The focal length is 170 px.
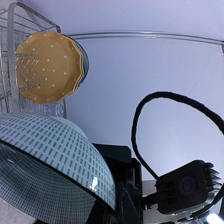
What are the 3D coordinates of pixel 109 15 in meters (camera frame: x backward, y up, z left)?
(-0.585, 0.386, 0.008)

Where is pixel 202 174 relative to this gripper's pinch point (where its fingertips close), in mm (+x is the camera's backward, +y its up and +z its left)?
(-3, 8, -63)

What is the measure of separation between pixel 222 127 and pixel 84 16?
2.099 ft

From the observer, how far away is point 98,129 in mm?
746

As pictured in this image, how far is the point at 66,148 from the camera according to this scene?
0.071m

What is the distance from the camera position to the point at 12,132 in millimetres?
63

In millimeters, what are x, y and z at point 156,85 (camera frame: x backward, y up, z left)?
(-751, 126, -207)

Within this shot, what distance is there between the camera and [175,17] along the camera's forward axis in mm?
579

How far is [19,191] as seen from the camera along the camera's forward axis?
118mm

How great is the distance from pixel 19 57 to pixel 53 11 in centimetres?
27.9

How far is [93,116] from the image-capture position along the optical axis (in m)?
0.746

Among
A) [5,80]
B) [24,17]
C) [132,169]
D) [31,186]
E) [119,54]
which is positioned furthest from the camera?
[119,54]

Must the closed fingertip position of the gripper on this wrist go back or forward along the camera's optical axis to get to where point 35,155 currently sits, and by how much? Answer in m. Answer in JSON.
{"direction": "back", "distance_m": 0.037}

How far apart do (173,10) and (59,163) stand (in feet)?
2.247

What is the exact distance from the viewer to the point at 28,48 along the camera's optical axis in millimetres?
372

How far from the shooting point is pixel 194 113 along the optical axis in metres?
0.756

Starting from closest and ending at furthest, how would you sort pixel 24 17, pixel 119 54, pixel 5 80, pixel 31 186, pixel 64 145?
1. pixel 64 145
2. pixel 31 186
3. pixel 5 80
4. pixel 24 17
5. pixel 119 54

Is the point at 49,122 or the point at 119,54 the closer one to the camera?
the point at 49,122

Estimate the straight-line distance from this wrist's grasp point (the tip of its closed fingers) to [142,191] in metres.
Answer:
0.081

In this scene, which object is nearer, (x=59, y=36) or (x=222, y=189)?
(x=222, y=189)

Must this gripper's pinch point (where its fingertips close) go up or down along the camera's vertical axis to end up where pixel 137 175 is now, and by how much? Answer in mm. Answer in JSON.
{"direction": "down", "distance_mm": 20}

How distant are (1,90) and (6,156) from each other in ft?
1.011

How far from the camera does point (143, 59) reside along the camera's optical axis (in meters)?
0.751

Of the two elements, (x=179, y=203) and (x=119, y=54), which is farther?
(x=119, y=54)

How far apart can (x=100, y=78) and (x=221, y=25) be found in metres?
0.645

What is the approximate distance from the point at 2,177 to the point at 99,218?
0.101 metres

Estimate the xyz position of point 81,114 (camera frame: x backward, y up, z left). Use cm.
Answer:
(-74.5, -1.0, 14.2)
